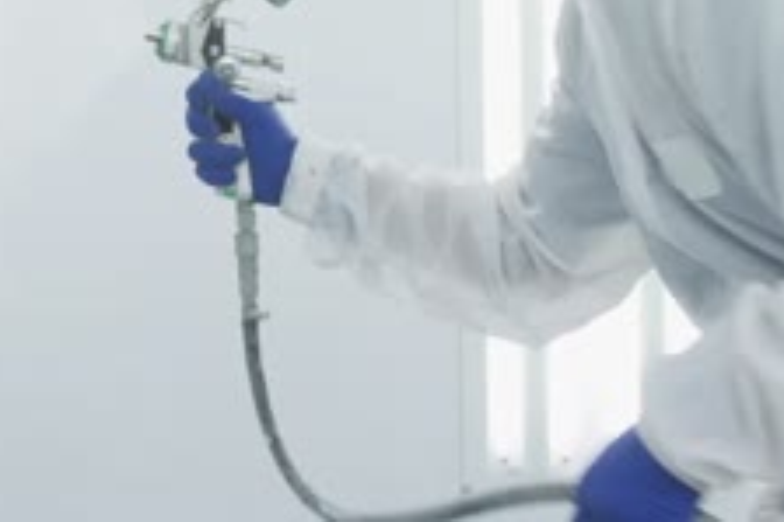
**Question:** Looking at this photo, what's the depth of the blue nitrile glove at (253, 138)?
**Answer:** 1.80 m.

